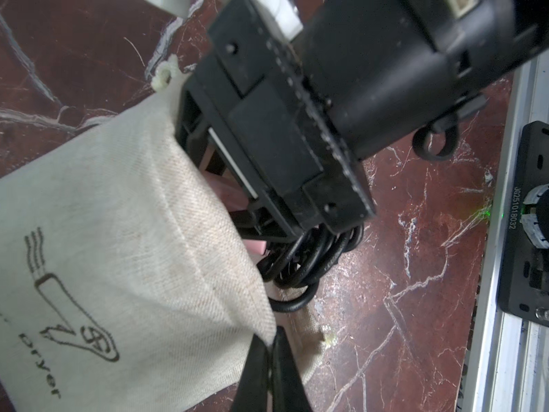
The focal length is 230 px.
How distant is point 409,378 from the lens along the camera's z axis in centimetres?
22.4

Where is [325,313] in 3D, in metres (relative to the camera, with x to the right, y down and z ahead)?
(0.048, 0.095, 0.220)

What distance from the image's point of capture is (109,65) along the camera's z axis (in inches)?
8.61

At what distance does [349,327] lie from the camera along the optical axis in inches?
8.71

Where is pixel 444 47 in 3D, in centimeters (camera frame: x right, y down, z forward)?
(4.8, -4.2, 6.6)

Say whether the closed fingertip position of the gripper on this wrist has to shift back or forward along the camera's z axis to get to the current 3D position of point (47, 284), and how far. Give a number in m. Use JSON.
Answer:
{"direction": "forward", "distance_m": 0.020}

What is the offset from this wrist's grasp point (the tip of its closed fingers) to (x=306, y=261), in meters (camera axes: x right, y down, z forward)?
(0.017, -0.027, 0.010)

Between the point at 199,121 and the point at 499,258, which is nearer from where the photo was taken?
the point at 199,121

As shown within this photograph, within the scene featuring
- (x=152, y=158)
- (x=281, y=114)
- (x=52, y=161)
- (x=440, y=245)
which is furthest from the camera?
(x=440, y=245)

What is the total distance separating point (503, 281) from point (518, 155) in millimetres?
134

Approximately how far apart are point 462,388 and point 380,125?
28.7 centimetres

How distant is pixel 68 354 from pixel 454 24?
0.21 metres

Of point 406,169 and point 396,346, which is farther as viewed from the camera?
point 406,169

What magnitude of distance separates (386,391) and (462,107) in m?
0.24

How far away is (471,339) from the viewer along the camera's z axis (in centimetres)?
23.7

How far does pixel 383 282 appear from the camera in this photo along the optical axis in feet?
0.76

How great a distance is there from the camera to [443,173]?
0.25 m

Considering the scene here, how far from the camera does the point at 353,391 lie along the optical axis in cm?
21.5

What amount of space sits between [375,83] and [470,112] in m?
0.04

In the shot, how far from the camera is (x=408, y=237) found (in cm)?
24.0

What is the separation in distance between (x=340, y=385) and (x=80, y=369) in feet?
0.66

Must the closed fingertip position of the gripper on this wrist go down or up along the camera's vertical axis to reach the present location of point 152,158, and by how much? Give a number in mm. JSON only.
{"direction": "up", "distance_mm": 67}

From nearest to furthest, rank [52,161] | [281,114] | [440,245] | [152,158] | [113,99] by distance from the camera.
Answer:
[281,114]
[152,158]
[52,161]
[113,99]
[440,245]

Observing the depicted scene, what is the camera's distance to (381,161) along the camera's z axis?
246mm

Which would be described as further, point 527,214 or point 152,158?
point 527,214

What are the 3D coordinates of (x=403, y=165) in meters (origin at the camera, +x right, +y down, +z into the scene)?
(0.137, -0.040, 0.249)

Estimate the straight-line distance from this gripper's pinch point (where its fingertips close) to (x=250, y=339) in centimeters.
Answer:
1.2
